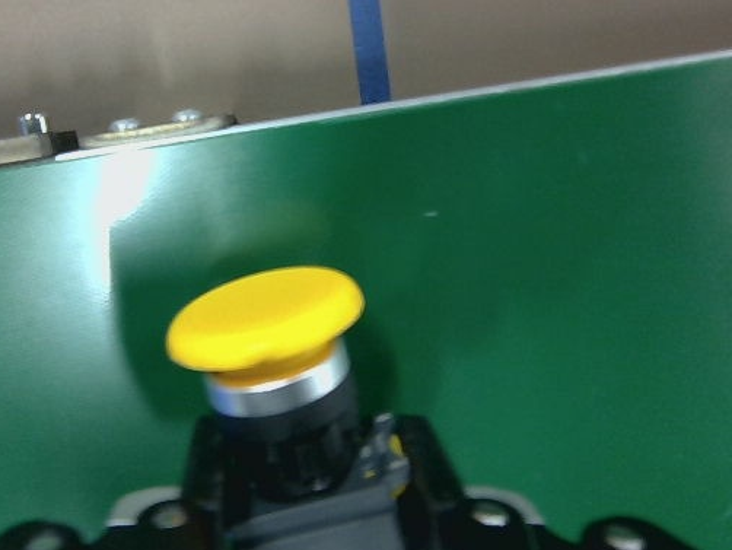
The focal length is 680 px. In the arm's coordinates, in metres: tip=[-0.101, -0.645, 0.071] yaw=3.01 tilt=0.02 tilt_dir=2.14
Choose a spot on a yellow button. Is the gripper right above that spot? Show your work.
Yellow button: pixel (267, 320)
Going straight down, the gripper lands at: (321, 455)
Gap right in the picture ≈ -0.012 m
Gap up in the picture ≈ 0.039 m
Picture right, in the arm's axes = (cos(yaw), sin(yaw)) = (cos(3.01), sin(3.01)) = (-0.991, 0.131)
Picture up, in the arm's axes = (-sin(yaw), cos(yaw)) = (-0.131, -0.991)
Move = gap right × picture right + gap up × picture up = -0.012 × (-0.991, 0.131) + 0.039 × (-0.131, -0.991) = (0.007, -0.040) m
New position = tip + move = (-0.101, -0.645) + (0.007, -0.040) = (-0.094, -0.685) m
Length of the move = √(0.007² + (-0.040)²) = 0.041 m
Lined up (within 0.02 m)? 0.041 ≥ 0.02, so no
